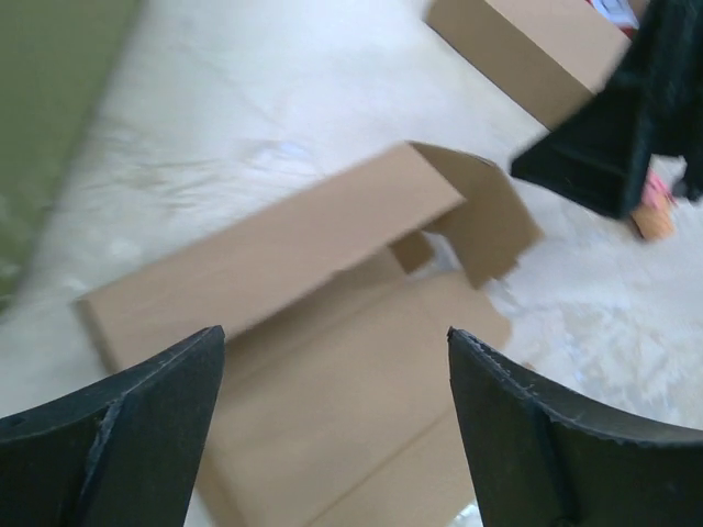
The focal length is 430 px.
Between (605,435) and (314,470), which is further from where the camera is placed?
(314,470)

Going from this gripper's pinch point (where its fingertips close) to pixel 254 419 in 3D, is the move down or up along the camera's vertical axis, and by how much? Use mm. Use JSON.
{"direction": "down", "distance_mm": 68}

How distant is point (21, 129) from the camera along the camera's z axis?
213 mm

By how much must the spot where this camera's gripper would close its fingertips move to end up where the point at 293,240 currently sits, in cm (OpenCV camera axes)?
(-2.4, -3.7, 6.7)

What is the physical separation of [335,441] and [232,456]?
0.203 feet

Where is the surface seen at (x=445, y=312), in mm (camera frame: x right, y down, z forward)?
(63, 33, 313)

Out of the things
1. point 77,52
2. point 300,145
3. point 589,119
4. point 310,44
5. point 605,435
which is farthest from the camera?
point 310,44

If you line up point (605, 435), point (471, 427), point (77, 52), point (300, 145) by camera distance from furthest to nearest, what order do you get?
point (300, 145) > point (77, 52) > point (471, 427) > point (605, 435)

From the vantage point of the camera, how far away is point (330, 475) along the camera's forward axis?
0.259 metres

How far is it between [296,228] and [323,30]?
235mm

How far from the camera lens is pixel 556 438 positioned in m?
0.069

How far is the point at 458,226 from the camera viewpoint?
0.300 m

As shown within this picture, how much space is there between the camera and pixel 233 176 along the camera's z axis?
30.2 centimetres

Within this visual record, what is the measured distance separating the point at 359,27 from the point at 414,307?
0.253 meters

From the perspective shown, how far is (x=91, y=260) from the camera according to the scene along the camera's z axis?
261 millimetres

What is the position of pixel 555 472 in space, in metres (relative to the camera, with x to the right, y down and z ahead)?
(0.032, 0.034, 0.070)

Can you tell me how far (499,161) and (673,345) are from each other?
0.706 ft

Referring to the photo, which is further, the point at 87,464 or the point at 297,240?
the point at 297,240

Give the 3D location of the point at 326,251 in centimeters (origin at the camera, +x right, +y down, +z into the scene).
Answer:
(-1.6, -0.8, 21.4)

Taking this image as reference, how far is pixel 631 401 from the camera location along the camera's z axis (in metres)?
0.332

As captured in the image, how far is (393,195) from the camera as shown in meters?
0.229

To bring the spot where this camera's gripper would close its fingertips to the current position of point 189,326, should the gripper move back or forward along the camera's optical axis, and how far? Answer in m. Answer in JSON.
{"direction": "forward", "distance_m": 0.044}

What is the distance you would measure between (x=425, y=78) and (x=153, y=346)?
316 mm

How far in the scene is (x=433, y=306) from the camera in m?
0.312

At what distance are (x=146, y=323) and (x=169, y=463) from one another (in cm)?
10.0

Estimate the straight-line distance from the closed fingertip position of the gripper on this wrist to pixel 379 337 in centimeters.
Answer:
14.9

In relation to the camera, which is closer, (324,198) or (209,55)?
(324,198)
